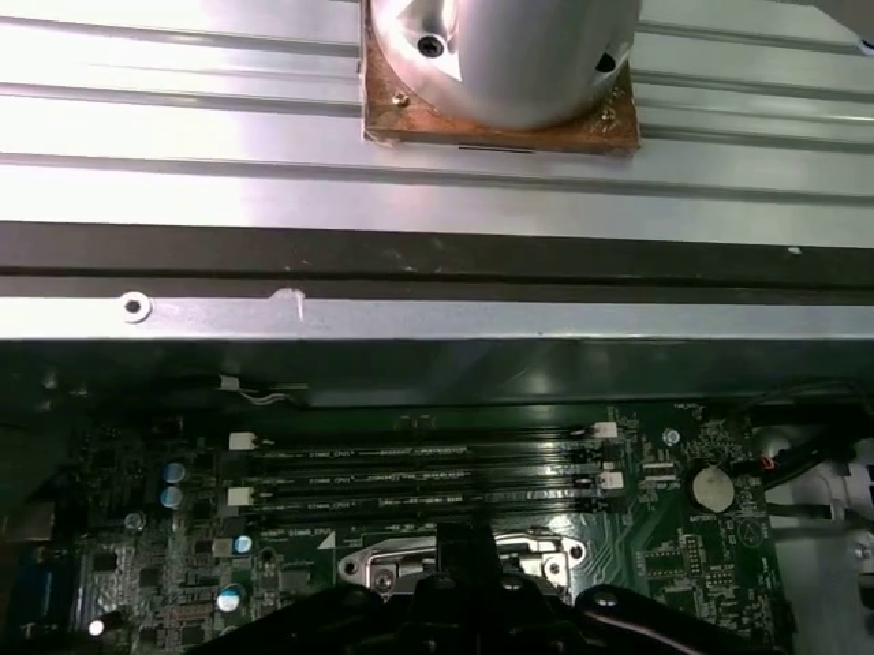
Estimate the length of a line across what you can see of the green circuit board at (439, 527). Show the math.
Physical span ≈ 28.9 cm
Edge pixels: (84, 531), (768, 524)
Span in pixels = √((768 − 84)² + (531 − 524)²) = 684 px
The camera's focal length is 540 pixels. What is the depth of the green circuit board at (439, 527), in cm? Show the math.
Distance from the camera = focal length × physical span / span in pixels = 540 × 28.9 / 684 = 22.8 cm
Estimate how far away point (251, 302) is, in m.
0.085
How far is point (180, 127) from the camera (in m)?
0.278
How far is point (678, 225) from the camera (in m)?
0.307
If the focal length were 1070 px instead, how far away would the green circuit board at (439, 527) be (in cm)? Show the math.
Distance from the camera = focal length × physical span / span in pixels = 1070 × 28.9 / 684 = 45.2 cm
